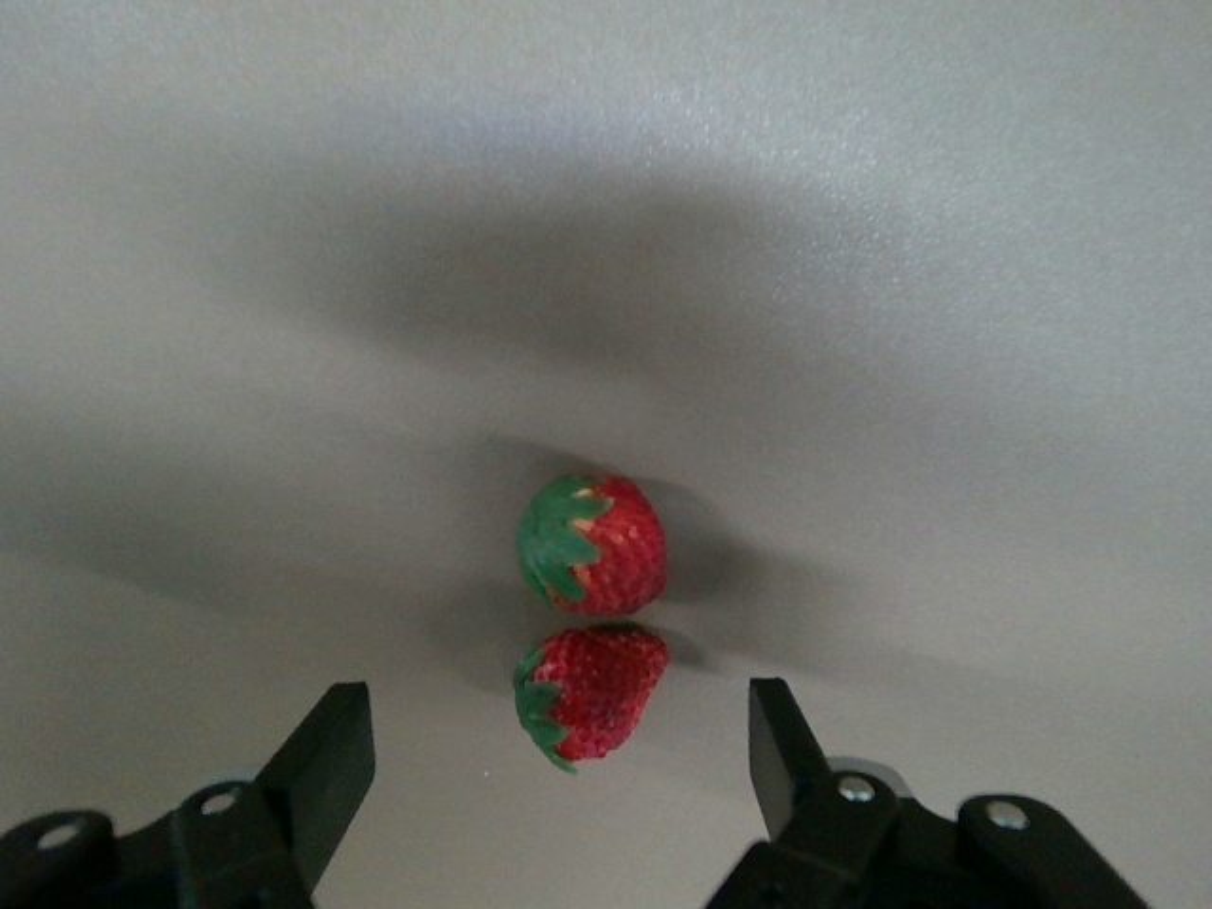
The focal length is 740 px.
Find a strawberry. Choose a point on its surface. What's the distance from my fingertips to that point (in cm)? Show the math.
Where the fingertips would meet: at (562, 724), depth ≈ 16.4 cm
Strawberry: at (582, 686), depth ≈ 17.1 cm
Forward = object depth - fingertip depth = 17.1 - 16.4 = 0.7 cm
Right of the fingertips ≈ 0.4 cm
Down from the fingertips ≈ -0.6 cm
Distance = √(forward² + right² + down²) = √(0.7² + 0.4² + (-0.6)²) = 1.0 cm
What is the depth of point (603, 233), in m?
0.156
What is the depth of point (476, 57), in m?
0.148
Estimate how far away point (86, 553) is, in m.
0.189
